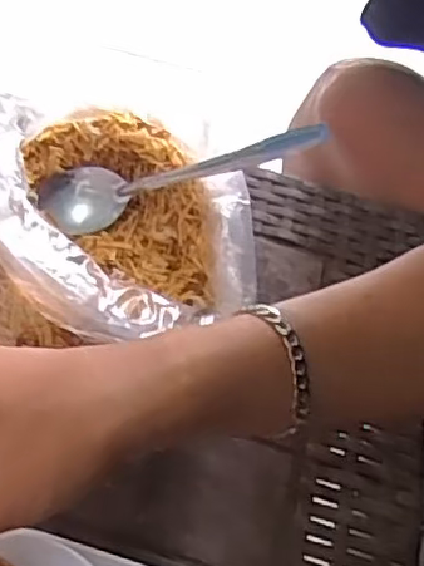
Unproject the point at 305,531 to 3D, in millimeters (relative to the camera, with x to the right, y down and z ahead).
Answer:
(45, 119, 387)

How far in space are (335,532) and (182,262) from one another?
0.152 metres

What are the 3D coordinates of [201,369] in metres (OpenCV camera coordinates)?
(-0.004, 0.030, 0.269)

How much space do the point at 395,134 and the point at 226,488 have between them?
27.3 centimetres

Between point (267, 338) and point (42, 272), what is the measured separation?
10.7 centimetres

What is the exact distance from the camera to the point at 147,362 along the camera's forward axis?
26.9 cm

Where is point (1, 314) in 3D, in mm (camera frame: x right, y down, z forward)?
(-103, 15, 363)

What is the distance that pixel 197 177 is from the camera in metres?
0.388

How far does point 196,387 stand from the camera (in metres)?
0.268

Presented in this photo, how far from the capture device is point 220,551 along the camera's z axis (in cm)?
37.5

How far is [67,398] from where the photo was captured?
0.846ft

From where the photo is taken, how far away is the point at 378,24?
1.701 feet

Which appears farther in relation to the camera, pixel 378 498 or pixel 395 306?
pixel 378 498

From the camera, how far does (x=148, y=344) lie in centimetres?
27.7

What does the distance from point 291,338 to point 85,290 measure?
0.097 metres

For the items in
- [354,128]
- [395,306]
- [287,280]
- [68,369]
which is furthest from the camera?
[354,128]

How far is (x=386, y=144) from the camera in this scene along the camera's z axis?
0.523 metres

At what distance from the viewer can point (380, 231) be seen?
18.97 inches

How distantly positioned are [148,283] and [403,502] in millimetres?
169

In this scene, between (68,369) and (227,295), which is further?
(227,295)

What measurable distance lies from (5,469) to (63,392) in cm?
3.0

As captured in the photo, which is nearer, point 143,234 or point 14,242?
point 14,242

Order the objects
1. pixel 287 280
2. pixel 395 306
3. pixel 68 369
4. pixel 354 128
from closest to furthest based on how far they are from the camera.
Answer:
pixel 68 369, pixel 395 306, pixel 287 280, pixel 354 128
